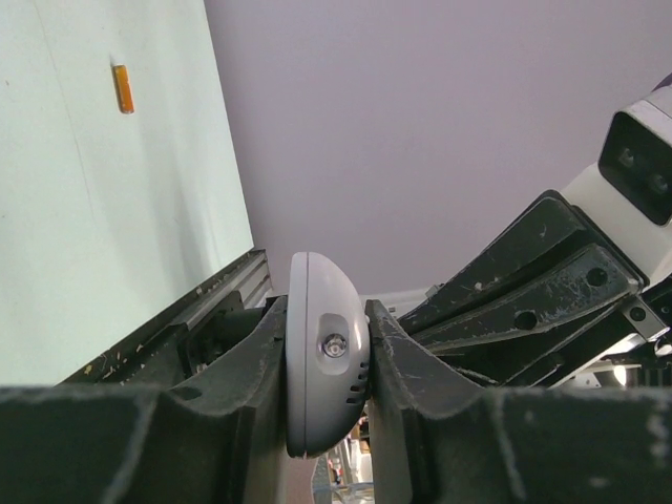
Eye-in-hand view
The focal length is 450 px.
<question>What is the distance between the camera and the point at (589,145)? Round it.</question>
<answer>That's 76 cm.</answer>
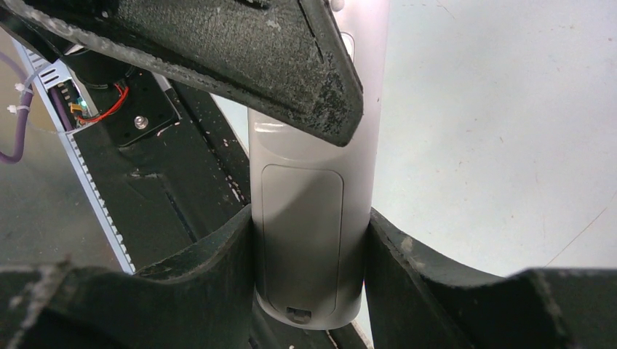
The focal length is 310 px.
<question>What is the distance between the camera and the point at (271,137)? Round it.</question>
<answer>That's 10 cm.</answer>
